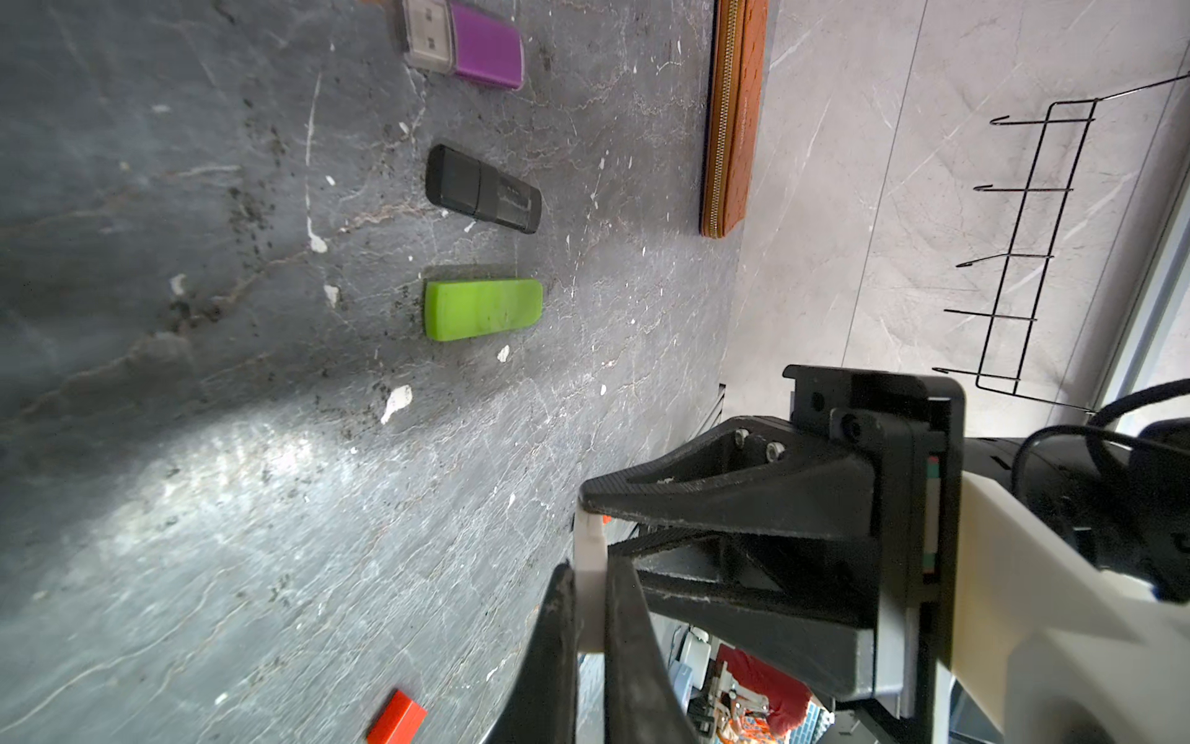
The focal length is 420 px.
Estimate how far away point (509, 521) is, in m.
0.20
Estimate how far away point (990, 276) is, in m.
0.56
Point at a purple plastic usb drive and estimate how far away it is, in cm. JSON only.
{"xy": [456, 39], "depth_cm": 11.9}
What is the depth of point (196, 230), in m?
0.08
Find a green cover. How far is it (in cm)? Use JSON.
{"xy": [468, 308], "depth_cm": 14.2}
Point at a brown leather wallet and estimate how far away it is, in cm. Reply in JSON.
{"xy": [733, 106], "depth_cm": 35.3}
